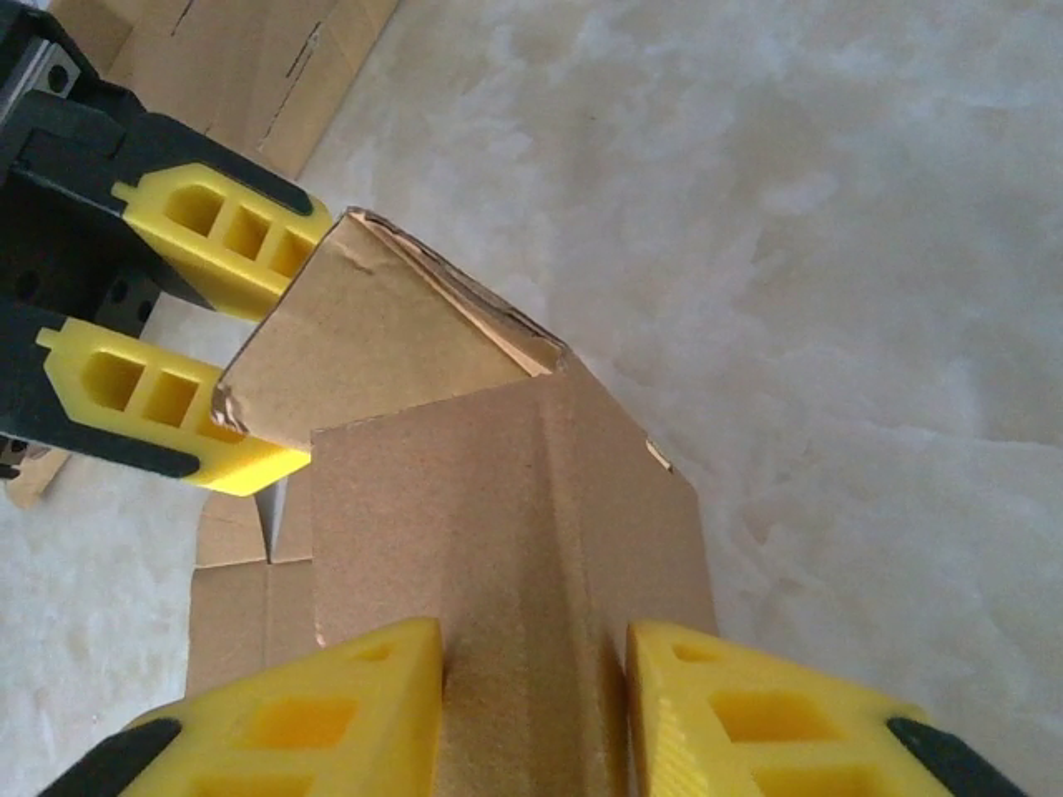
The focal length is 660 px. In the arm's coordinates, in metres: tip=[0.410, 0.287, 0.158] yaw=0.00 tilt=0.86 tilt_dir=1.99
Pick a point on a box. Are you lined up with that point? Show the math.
Box: pixel (492, 498)
Spot straight below the gripper: (536, 652)
Gap right in the picture ≈ -0.004 m
Gap up in the picture ≈ 0.022 m
Picture right, in the arm's axes = (cos(yaw), sin(yaw)) = (cos(0.00), sin(0.00)) = (1.000, 0.000)
Picture up, in the arm's axes = (-sin(yaw), cos(yaw)) = (0.000, 1.000)
Move = gap right × picture right + gap up × picture up = -0.004 × (1.000, 0.000) + 0.022 × (0.000, 1.000) = (-0.004, 0.022) m
New position = tip + move = (0.410, 0.287) + (-0.004, 0.022) = (0.406, 0.309) m
Distance to move = √((-0.004)² + 0.022²) = 0.022 m
Lined up (within 0.02 m)? 0.022 ≥ 0.02, so no
